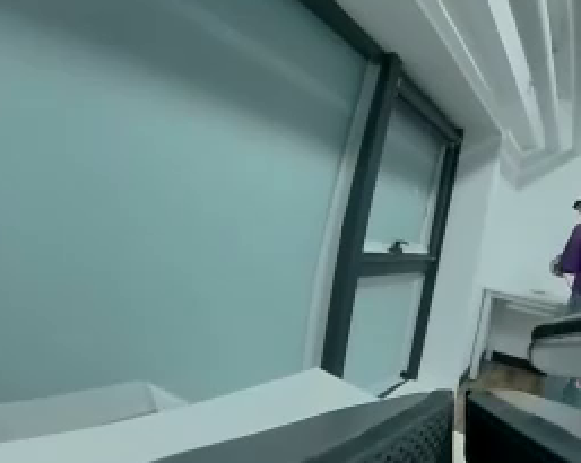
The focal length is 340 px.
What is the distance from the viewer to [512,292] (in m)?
2.102

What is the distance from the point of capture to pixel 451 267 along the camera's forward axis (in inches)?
79.22

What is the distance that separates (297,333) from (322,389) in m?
0.737

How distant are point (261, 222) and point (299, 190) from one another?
0.192m

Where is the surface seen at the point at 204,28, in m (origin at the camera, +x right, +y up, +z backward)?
(-0.265, 0.526, -0.907)

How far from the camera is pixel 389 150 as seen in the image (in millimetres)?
1611

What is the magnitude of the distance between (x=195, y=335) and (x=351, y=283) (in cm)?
63.7

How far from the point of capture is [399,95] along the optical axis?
1.509 metres

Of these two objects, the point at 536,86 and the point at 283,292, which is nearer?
the point at 283,292

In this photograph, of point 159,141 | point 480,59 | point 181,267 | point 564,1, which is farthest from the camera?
point 564,1

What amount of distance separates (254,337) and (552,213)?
258.9 cm

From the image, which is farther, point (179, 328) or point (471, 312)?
point (471, 312)

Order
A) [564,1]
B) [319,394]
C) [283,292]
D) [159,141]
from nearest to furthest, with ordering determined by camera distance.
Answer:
[319,394] < [159,141] < [283,292] < [564,1]

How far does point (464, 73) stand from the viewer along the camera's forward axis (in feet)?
4.202

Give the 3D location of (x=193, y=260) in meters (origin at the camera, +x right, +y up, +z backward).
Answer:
(-0.275, -0.081, -1.044)

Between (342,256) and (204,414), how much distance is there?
958mm

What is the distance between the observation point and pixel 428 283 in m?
2.108

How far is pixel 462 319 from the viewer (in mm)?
1937

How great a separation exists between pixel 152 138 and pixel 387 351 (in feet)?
5.529

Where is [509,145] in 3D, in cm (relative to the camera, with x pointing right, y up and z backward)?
(161.6, 69.0, -219.0)

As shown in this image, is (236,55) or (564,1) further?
(564,1)

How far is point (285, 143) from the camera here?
1189mm

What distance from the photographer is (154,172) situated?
0.925 m
